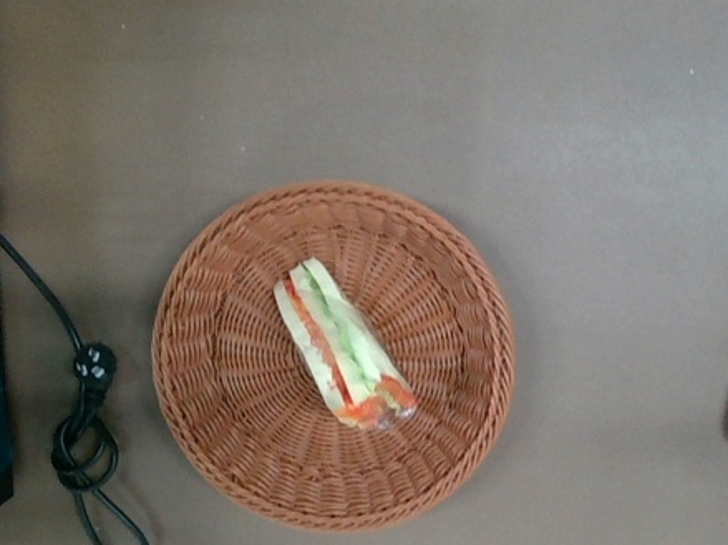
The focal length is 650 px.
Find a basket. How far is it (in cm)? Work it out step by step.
Location: (251, 423)
Opposite edges: (153, 356), (513, 356)
Span in the image = 513 - 153 = 360 px
Physical span ≈ 29.5 cm
Depth = focal length × physical span / span in the image = 650 × 29.5 / 360 = 53.3 cm
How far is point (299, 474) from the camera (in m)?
0.582
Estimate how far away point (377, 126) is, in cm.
54.2
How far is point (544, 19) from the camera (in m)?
0.521
